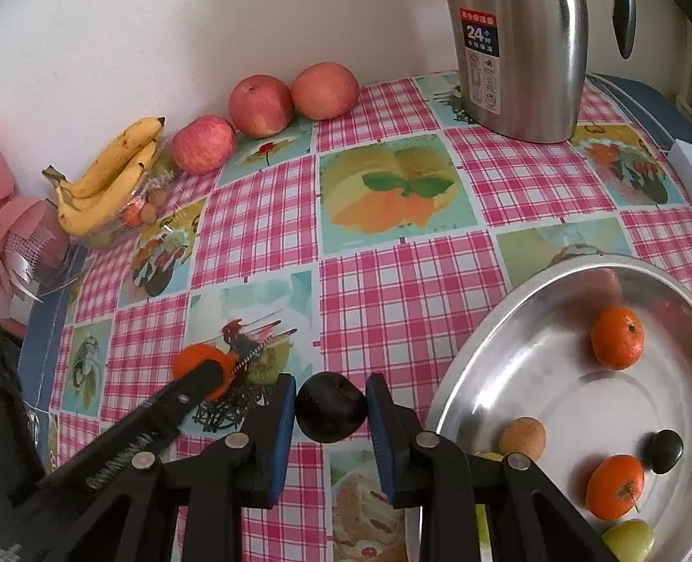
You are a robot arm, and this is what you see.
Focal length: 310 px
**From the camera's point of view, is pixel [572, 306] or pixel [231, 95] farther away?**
Pixel [231, 95]

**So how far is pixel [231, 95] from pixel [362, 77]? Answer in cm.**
Approx. 15.8 cm

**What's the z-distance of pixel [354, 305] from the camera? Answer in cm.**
Approx. 19.7 cm

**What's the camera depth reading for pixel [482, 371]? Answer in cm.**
Approx. 13.7 cm

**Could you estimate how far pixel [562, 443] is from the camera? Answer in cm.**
Approx. 12.1 cm

